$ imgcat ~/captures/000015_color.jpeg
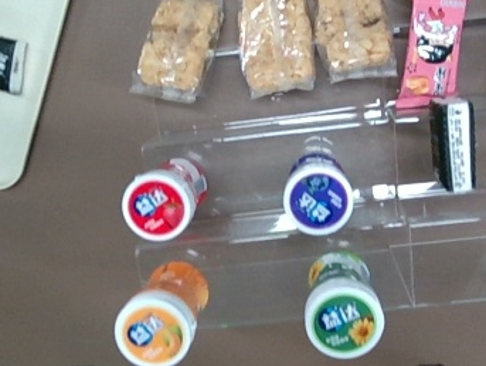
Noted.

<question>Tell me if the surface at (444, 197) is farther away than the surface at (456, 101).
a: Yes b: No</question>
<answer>a</answer>
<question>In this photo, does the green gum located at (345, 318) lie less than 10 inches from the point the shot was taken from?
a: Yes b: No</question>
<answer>b</answer>
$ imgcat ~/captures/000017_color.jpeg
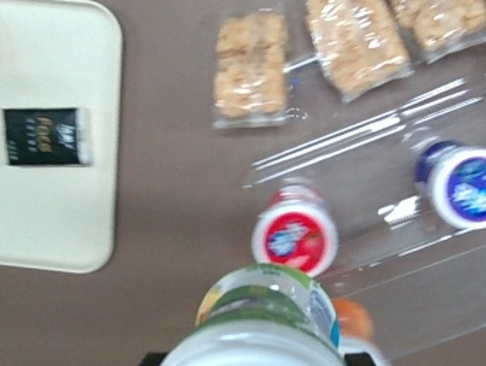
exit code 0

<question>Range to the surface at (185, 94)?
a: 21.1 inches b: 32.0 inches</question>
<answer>a</answer>
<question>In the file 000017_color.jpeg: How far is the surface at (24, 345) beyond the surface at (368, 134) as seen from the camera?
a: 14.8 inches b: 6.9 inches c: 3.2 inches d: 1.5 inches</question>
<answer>c</answer>
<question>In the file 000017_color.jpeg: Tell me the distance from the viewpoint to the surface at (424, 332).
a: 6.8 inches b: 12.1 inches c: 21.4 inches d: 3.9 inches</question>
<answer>c</answer>
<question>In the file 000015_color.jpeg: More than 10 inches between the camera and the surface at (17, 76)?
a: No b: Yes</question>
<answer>b</answer>
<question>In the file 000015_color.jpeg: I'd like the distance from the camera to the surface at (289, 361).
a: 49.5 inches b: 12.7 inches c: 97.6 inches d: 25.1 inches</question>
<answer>d</answer>
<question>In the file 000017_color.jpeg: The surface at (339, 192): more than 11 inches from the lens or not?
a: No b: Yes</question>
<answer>b</answer>
